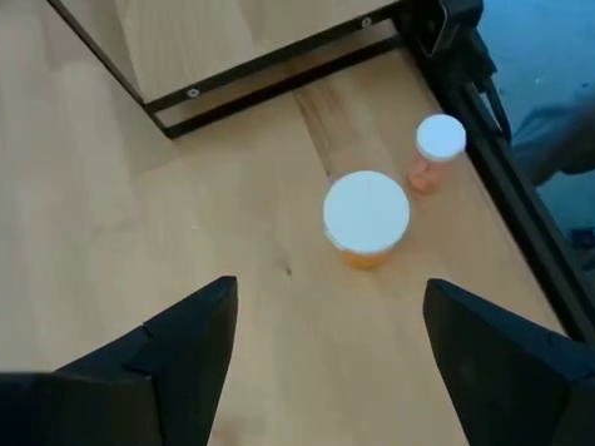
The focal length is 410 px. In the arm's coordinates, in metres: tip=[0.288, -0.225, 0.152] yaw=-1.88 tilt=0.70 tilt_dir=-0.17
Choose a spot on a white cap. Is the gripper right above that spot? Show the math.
White cap: pixel (367, 219)
Spot straight below the gripper: (341, 344)
Error right in the picture ≈ 0.016 m
Error up in the picture ≈ 0.058 m
Picture right, in the arm's axes = (cos(yaw), sin(yaw)) = (cos(-1.88), sin(-1.88)) = (-0.304, -0.953)
Picture up, in the arm's axes = (-sin(yaw), cos(yaw)) = (0.953, -0.304)
Move = error right * picture right + error up * picture up = 0.016 * (-0.304, -0.953) + 0.058 * (0.953, -0.304) = (0.050, -0.033) m
Target = tip + move = (0.288, -0.225) + (0.050, -0.033) = (0.338, -0.258) m
Distance to move = sqrt(0.050^2 + (-0.033)^2) = 0.060 m
Lined up (within 0.02 m)? 0.060 >= 0.02, so no
